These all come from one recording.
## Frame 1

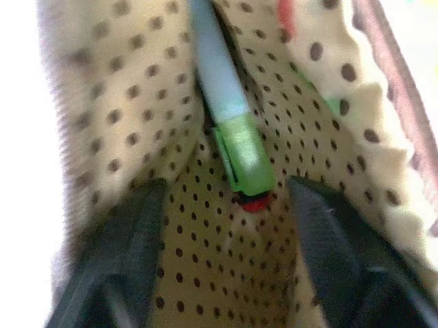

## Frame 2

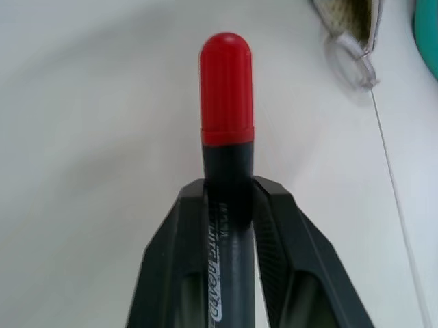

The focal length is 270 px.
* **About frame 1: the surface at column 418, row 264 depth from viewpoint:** 61 mm
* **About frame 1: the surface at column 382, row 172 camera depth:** 66 mm
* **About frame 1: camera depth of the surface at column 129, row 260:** 61 mm
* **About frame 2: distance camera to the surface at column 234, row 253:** 93 mm
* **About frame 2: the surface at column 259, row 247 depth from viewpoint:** 80 mm
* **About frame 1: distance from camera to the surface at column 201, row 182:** 151 mm
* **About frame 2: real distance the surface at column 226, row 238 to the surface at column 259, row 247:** 15 mm
